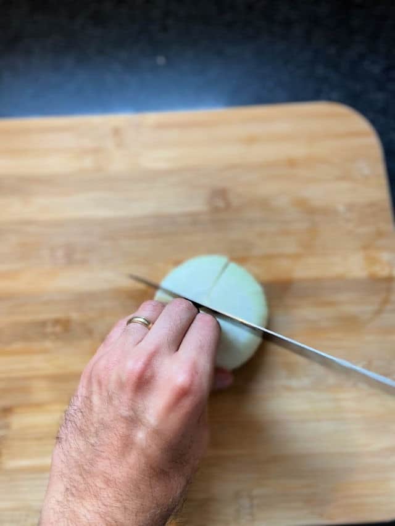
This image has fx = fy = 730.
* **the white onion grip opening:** 3 inches
